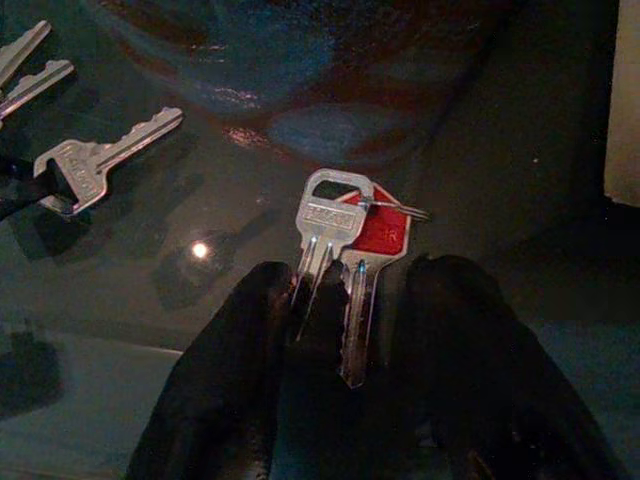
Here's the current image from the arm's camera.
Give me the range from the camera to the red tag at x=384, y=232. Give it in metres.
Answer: Approximately 0.110 metres
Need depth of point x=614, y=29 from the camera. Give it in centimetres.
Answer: Approximately 11.4 centimetres
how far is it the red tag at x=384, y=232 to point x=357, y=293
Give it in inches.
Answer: Approximately 0.7 inches
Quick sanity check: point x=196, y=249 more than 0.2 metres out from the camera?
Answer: No
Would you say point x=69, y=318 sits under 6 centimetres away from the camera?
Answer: No
